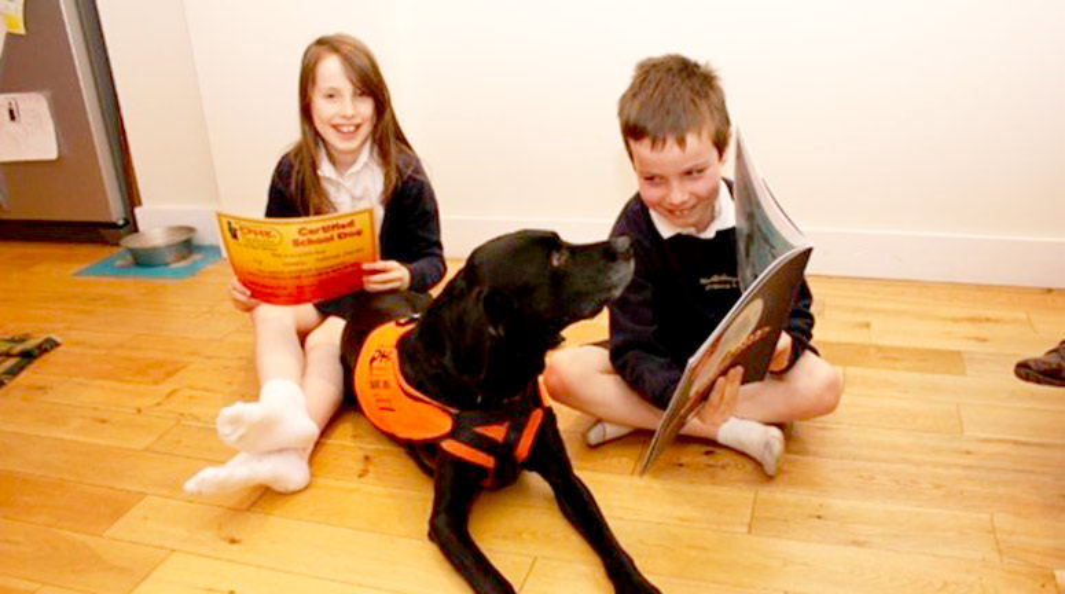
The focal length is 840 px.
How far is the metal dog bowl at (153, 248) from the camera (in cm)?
248.4
